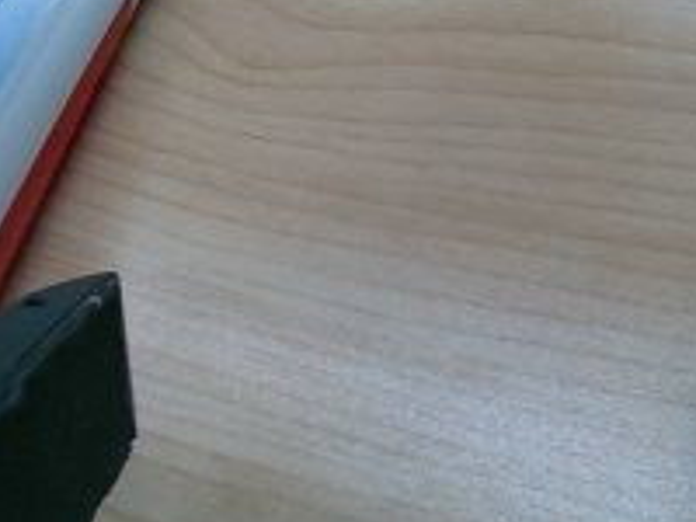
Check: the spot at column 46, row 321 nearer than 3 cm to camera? Nope.
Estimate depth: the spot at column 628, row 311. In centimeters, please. About 11.9 cm.
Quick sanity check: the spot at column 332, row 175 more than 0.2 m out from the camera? Nope.
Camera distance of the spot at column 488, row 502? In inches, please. About 4.2 in.
